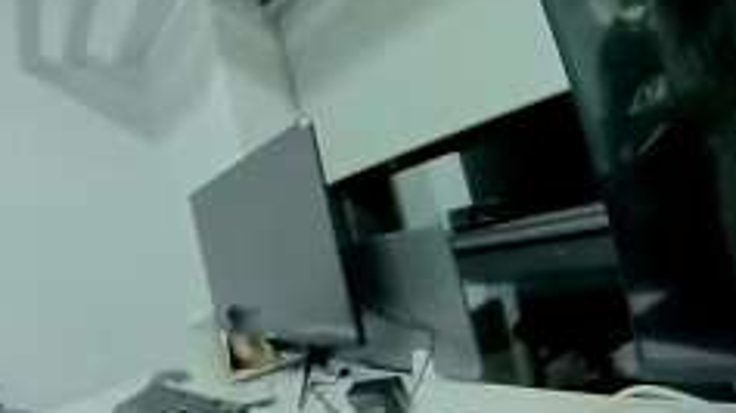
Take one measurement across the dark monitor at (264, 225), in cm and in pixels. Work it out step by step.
True size ≈ 34.8 cm
Endpoints: (249, 157), (292, 342)
Apparent size = sqrt((292 - 249)^2 + (342 - 157)^2) = 190 px
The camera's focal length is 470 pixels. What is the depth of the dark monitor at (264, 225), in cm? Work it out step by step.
Distance from the camera = focal length * true size / apparent size = 470 * 34.8 / 190 = 86.1 cm
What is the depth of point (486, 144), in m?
1.039
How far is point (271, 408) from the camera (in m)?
0.790
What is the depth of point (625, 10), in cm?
28.3
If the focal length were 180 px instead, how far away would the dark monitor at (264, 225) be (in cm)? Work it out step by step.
Distance from the camera = focal length * true size / apparent size = 180 * 34.8 / 190 = 33.0 cm
